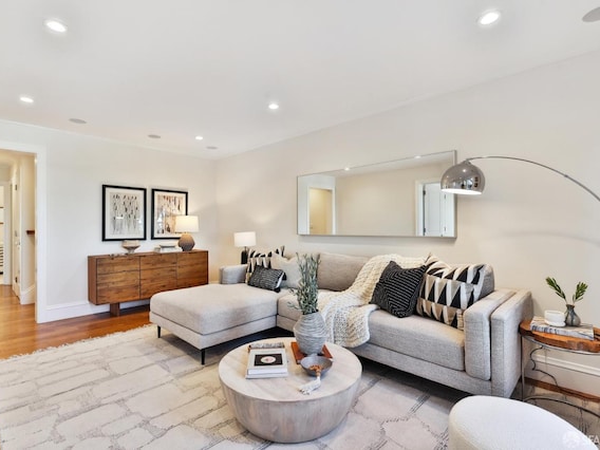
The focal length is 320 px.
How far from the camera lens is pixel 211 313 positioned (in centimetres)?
272

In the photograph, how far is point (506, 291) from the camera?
2.46 m

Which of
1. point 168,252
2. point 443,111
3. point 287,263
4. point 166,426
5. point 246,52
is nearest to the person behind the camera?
point 166,426

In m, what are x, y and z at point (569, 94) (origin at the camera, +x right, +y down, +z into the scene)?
(1.99, -0.96, 2.36)

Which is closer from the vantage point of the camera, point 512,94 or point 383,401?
point 383,401

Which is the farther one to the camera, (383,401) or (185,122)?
(185,122)

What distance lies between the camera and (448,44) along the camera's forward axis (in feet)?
7.15

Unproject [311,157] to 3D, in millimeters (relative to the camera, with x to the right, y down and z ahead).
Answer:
(143, -882, 4155)

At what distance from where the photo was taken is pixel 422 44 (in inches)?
85.7

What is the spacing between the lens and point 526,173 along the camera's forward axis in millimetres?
2541

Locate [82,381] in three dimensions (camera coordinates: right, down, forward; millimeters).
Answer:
(-1651, 1192, 2377)

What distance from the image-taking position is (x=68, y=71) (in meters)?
2.48

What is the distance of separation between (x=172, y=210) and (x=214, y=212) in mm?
766

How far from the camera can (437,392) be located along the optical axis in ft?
7.47

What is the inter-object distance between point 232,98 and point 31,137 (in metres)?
2.77

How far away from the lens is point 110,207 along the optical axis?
451cm

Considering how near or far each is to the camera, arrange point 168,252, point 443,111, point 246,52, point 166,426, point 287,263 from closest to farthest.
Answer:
point 166,426 → point 246,52 → point 443,111 → point 287,263 → point 168,252

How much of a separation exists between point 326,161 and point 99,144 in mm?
3209

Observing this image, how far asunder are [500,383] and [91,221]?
192 inches

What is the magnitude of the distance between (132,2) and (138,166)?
3.44 m

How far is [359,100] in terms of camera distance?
317 centimetres

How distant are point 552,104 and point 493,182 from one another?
26.8 inches

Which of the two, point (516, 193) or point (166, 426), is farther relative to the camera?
point (516, 193)
